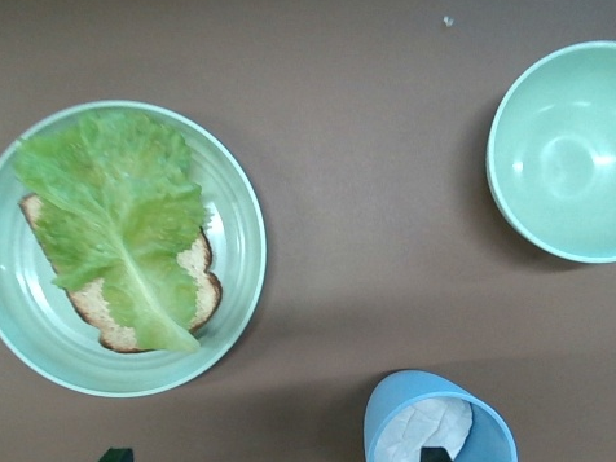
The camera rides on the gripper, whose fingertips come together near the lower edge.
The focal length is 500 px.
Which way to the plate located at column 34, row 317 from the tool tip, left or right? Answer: left
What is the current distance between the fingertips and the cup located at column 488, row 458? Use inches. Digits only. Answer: 7.0
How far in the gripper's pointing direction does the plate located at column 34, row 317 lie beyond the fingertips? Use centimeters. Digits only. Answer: 18.5
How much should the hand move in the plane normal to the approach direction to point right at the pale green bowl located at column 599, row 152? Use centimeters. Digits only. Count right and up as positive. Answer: [21.0, 12.8]
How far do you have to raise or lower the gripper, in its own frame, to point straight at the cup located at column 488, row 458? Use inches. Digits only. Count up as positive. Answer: -2.3
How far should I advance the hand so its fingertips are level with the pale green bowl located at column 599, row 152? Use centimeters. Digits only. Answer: 19.2
